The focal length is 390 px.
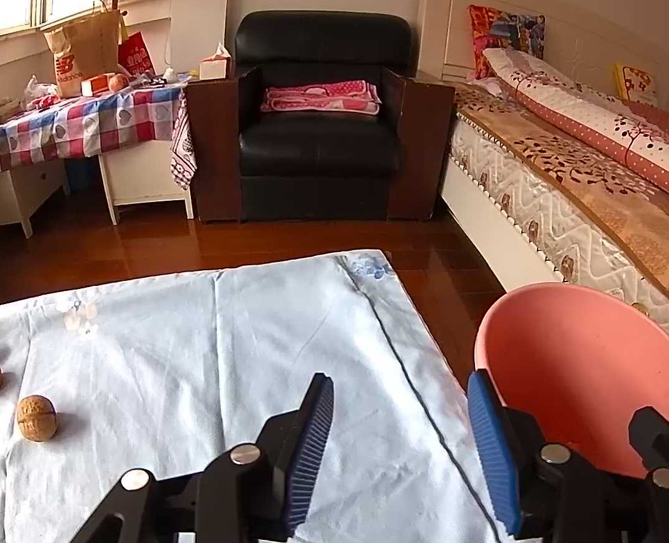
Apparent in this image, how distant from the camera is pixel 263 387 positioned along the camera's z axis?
284 millimetres

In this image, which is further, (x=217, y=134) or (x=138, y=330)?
(x=217, y=134)

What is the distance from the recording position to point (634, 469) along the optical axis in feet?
0.847

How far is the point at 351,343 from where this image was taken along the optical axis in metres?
0.317

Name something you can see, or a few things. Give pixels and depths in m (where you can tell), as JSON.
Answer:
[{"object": "checked-cloth table", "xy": [67, 126]}, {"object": "black armchair", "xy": [321, 120], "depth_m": 1.314}, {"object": "pale blue cloth", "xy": [198, 371], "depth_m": 0.291}, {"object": "pink bin", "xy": [592, 371], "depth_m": 0.346}]

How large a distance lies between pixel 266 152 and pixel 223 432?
113.1 cm

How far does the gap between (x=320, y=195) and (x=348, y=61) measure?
0.687m

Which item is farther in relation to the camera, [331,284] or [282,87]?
[282,87]

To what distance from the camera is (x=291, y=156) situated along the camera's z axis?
4.142ft

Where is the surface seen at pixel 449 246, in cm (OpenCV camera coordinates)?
(41.5, -9.4, 136.0)

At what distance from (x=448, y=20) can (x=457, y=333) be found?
1461mm

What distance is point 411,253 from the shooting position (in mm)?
1316

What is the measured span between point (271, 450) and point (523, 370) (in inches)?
14.28

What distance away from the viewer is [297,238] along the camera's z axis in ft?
4.461

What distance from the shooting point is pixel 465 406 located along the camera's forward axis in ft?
0.847

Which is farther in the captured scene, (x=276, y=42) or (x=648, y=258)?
(x=276, y=42)

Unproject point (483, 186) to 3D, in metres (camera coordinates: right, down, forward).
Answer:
(0.448, -0.266, 1.094)

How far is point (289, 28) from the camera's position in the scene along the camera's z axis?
1463 mm
